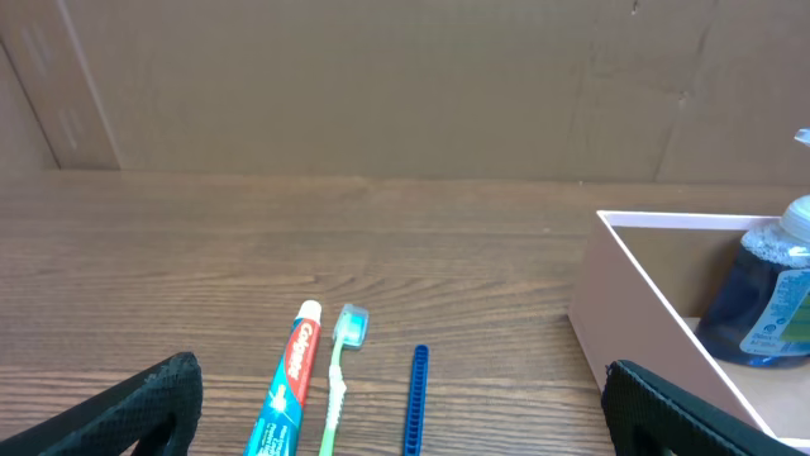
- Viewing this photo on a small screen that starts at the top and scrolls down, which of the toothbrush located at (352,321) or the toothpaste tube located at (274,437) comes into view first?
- The toothbrush
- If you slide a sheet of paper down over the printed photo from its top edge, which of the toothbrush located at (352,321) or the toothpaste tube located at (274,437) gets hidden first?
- The toothbrush
